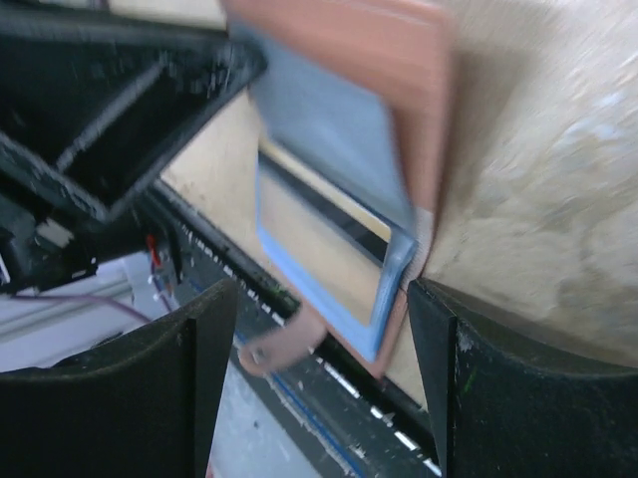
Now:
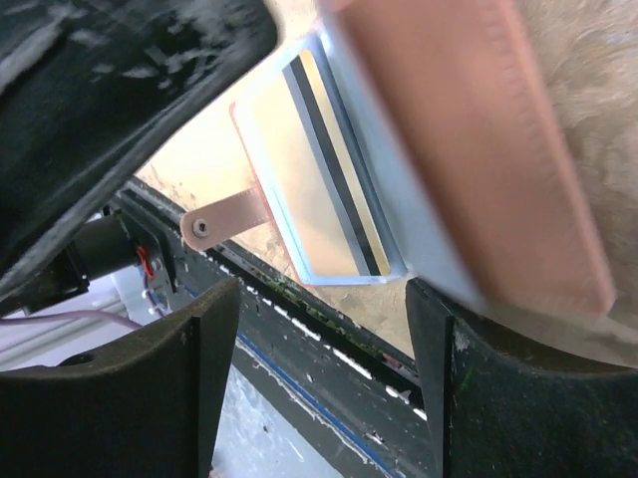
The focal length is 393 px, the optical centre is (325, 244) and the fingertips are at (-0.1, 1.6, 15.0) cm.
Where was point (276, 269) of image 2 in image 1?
[277, 280]
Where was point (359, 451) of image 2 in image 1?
[341, 462]
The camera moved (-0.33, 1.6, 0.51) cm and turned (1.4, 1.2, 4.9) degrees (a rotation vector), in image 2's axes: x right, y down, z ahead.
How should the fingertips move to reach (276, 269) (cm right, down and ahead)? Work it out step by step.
In image 1: (277, 280)
Lens distortion: small
Corrected for the turn = (277, 280) rotated by (-1.4, -1.2, -4.9) degrees = (272, 294)
Disparity in y = 294 − 269 = 25 px
Pixels from centre = 294 − 244 = 50 px
Depth = (focal length × move down − pixels from centre × move ahead) / disparity = (393 × 1.6 − 50 × 0.51) / 25 = (628.8 − 25.5) / 25 = 603.3 / 25 = 24.1 cm
Right of the camera = (x − centre x) × depth / focal length = (276 − 325) × 24.1 / 393 = -3.0 cm
Down from the camera = (y − centre y) × depth / focal length = (269 − 244) × 24.1 / 393 = 1.5 cm
From the fingertips = (right, down, depth) − fingertips = (-3.0, 1.5, 24.1) − (-0.1, 1.6, 15.0) = (-2.9, -0.1, 9.1) cm
Between the fingers? no
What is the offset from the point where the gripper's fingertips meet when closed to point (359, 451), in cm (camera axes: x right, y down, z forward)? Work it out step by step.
In image 1: (341, 462)
Lens distortion: small
Corrected for the turn = (341, 462) rotated by (-1.4, -1.2, -4.9) degrees = (352, 473)
Disparity in y = 473 − 451 = 22 px
Pixels from centre = 473 − 244 = 229 px
Depth = (focal length × move down − pixels from centre × move ahead) / disparity = (393 × 1.6 − 229 × 0.51) / 22 = (628.8 − 116.79) / 22 = 512.01 / 22 = 23.3 cm
Right of the camera = (x − centre x) × depth / focal length = (359 − 325) × 23.3 / 393 = 2.0 cm
Down from the camera = (y − centre y) × depth / focal length = (451 − 244) × 23.3 / 393 = 12.3 cm
From the fingertips = (right, down, depth) − fingertips = (2.0, 12.3, 23.3) − (-0.1, 1.6, 15.0) = (2.1, 10.7, 8.3) cm
Between the fingers? no
